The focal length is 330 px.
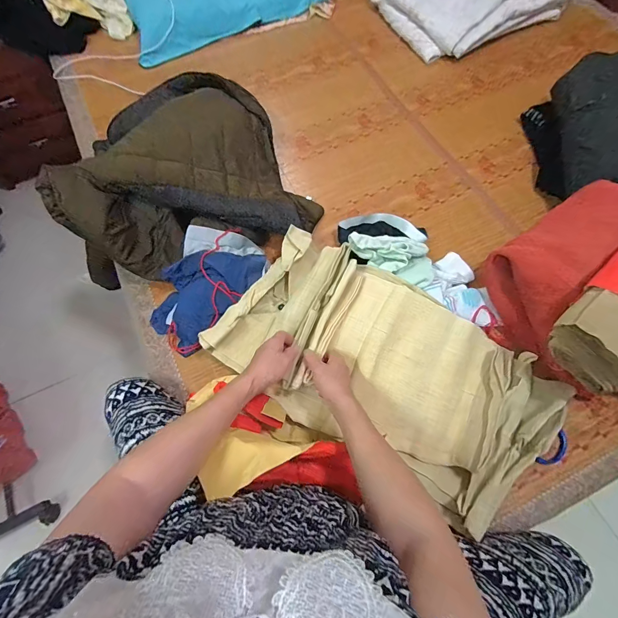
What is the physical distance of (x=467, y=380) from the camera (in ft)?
2.120

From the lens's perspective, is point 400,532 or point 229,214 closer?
point 400,532

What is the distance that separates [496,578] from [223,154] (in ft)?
3.052

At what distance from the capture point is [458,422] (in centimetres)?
62.2

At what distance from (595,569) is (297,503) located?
714 mm

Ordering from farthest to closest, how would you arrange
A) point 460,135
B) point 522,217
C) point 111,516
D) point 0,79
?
point 0,79, point 460,135, point 522,217, point 111,516

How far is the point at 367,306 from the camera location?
2.108 ft

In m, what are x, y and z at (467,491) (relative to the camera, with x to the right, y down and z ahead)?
(0.268, 0.308, 0.569)

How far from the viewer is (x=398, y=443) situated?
1.963 ft

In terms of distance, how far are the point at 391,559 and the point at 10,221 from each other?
6.325ft

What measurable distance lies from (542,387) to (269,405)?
51.4 cm

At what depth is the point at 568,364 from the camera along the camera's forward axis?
1.854ft

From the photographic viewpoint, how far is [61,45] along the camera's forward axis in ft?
3.448

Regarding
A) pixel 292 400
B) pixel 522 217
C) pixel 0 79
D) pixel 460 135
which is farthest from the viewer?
pixel 0 79

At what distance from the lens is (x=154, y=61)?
1049 mm

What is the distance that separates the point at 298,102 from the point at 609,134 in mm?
776

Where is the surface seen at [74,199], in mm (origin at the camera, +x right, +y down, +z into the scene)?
(-451, -210, 638)

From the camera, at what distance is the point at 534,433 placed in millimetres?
581

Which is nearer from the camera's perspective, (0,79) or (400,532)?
(400,532)

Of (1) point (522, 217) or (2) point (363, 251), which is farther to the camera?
(1) point (522, 217)

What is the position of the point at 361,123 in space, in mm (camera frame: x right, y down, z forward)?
(152, -535, 966)

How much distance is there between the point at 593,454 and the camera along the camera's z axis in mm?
627

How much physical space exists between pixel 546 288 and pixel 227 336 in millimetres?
608
